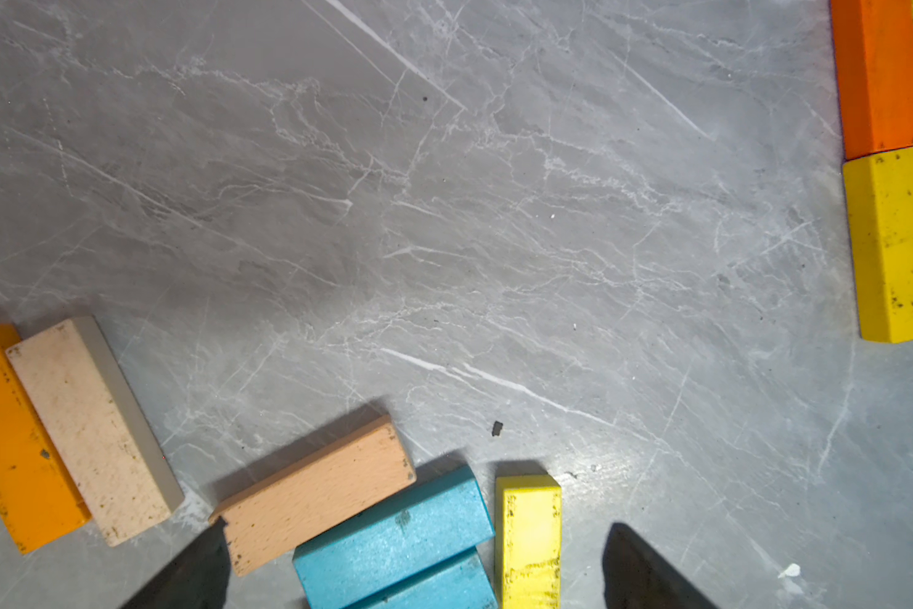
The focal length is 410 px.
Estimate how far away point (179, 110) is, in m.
0.18
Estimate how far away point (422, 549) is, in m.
0.19
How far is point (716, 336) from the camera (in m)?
0.22
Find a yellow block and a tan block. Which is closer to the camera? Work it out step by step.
Yellow block: at (525, 495), depth: about 19.5 cm
Tan block: at (65, 364), depth: about 17.1 cm
Comparison: 17.1 < 19.5
Closer: tan block
